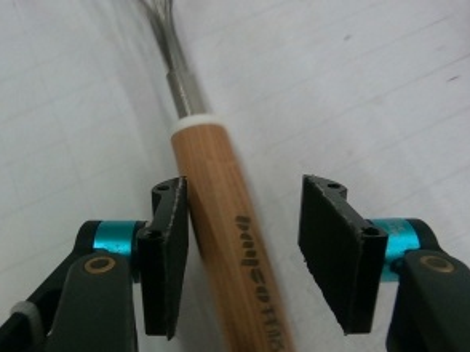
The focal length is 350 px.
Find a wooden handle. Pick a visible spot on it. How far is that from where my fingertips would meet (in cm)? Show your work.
Where the fingertips would meet: pixel (236, 212), depth ≈ 11.2 cm
Wooden handle: pixel (248, 301), depth ≈ 8.1 cm
Ahead = object depth - fingertip depth = 8.1 - 11.2 = -3.1 cm
Right of the fingertips ≈ 0.0 cm
Down from the fingertips ≈ 1.9 cm
Distance = √(ahead² + right² + down²) = √((-3.1)² + 0.0² + 1.9²) = 3.6 cm
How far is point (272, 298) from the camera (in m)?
0.083
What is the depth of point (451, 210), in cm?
12.0
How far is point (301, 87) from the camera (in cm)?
13.8
